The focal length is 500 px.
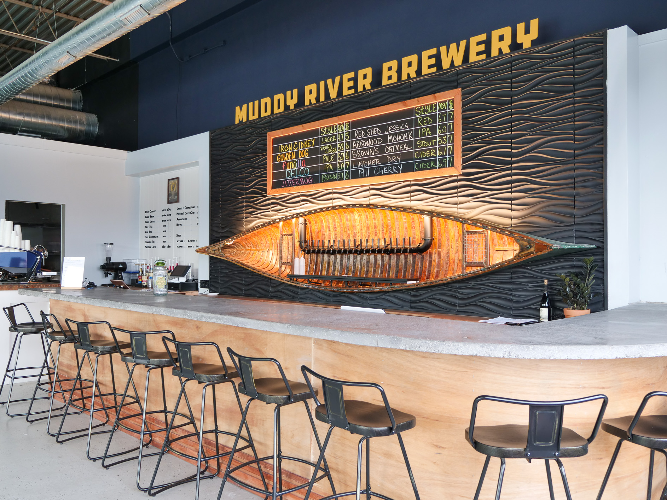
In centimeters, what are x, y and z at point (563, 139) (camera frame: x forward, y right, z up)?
(372, 168, 81)

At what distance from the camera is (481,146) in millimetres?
4122

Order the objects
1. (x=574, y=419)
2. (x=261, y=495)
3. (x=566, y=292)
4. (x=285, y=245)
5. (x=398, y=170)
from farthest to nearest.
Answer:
(x=285, y=245) > (x=398, y=170) > (x=566, y=292) > (x=261, y=495) > (x=574, y=419)

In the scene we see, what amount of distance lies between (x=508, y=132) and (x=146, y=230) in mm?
6393

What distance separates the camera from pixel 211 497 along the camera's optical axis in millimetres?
2949

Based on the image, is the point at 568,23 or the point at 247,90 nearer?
the point at 568,23

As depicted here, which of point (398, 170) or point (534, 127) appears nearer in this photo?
point (534, 127)

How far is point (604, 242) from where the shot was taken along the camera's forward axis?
138 inches

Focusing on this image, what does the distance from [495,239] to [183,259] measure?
5.01 metres

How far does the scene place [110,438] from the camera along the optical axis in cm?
343

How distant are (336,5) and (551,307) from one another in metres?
3.94

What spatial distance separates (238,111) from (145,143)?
105 inches

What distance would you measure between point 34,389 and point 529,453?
531cm

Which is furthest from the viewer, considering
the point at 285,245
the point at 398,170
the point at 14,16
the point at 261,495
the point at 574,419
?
the point at 14,16

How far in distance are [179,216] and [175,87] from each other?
2.01m

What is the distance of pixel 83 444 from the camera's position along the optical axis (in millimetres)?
3809

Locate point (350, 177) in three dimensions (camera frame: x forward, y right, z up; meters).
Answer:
(5.07, 0.17, 0.73)

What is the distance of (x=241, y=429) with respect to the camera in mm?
2622

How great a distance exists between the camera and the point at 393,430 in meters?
2.05

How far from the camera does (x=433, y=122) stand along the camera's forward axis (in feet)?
14.5

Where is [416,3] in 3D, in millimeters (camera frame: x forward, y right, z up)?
(4885, 796, 2383)

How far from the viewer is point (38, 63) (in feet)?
18.7
